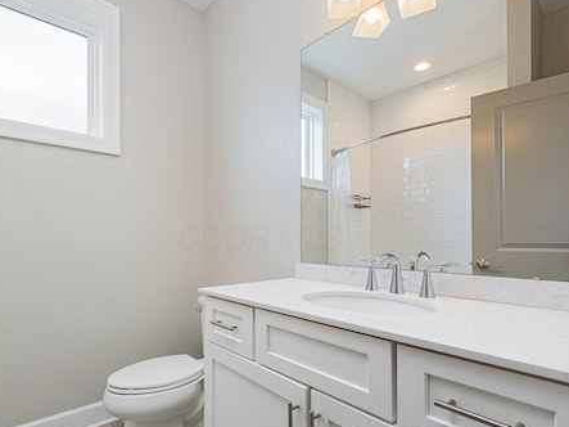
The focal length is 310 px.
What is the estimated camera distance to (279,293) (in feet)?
3.56

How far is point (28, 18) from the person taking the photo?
166 centimetres

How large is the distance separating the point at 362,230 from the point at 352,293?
310 millimetres

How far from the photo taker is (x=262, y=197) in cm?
175

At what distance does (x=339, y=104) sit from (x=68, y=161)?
143 cm

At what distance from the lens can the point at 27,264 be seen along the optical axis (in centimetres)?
146

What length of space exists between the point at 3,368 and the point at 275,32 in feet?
7.10

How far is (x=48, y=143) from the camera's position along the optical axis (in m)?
1.56

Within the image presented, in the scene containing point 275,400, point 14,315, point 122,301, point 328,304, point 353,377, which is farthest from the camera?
point 122,301

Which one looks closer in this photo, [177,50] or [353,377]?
[353,377]

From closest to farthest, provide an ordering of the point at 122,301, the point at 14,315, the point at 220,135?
1. the point at 14,315
2. the point at 122,301
3. the point at 220,135

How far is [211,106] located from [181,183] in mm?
568

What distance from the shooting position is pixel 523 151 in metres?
0.98

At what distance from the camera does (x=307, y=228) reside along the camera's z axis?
5.01ft

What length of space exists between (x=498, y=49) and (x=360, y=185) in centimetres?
60

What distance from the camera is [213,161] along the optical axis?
6.94 feet

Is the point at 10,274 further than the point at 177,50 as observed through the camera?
No

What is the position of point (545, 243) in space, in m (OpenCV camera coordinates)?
(0.71, 0.09, 0.93)

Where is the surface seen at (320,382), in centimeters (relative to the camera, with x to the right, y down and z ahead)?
(9, 42, 76)

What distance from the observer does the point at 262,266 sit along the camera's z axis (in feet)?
5.64

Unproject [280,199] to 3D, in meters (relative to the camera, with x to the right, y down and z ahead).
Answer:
(-0.03, -0.06, 1.64)

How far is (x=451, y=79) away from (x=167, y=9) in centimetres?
184

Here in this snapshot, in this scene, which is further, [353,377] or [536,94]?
[536,94]
